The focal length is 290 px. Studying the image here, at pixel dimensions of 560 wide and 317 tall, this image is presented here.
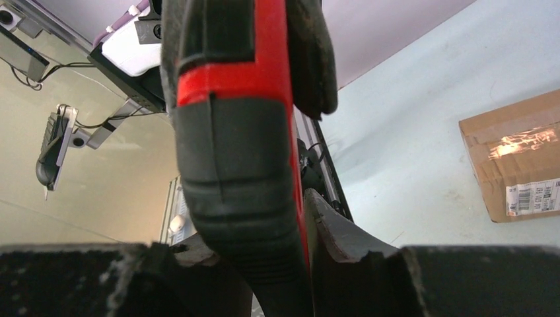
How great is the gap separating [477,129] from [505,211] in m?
0.110

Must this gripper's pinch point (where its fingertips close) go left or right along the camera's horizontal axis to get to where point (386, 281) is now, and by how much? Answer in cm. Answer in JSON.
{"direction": "right", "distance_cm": 1.7}

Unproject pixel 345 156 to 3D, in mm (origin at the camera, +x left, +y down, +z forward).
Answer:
(-134, -4, 612)

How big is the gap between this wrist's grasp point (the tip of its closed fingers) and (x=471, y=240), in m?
0.373

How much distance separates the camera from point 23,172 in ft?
3.655

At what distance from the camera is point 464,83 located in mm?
530

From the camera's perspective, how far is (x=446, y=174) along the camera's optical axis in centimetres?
46.3

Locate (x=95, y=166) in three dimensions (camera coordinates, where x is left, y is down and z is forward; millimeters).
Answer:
(886, 37, 1334)

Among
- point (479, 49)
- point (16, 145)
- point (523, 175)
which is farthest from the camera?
point (16, 145)

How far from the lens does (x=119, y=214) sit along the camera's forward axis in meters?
1.459

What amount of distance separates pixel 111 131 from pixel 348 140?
628mm

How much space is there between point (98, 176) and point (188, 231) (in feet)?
2.771

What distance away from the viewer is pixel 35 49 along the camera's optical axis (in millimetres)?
642

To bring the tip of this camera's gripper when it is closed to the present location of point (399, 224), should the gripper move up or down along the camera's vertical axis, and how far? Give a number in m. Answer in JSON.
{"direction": "down", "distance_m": 0.091}

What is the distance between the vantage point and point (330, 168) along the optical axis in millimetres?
622

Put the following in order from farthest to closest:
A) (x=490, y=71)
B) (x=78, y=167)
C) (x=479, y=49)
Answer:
(x=78, y=167), (x=479, y=49), (x=490, y=71)

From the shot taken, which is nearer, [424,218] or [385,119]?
[424,218]

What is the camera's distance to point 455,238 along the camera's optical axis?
40.7 centimetres

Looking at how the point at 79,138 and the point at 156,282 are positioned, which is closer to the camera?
the point at 156,282

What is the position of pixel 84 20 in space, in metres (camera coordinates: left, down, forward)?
(0.433, -0.304, 0.615)

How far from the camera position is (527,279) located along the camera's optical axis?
3.2 cm

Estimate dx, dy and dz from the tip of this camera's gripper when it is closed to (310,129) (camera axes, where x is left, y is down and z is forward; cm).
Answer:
(-7.1, -9.2, 57.9)

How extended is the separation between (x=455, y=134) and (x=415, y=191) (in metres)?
0.124

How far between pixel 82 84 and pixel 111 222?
97.0 centimetres

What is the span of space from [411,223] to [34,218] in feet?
5.130

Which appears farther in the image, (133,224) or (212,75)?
(133,224)

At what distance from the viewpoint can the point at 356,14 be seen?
67.2 centimetres
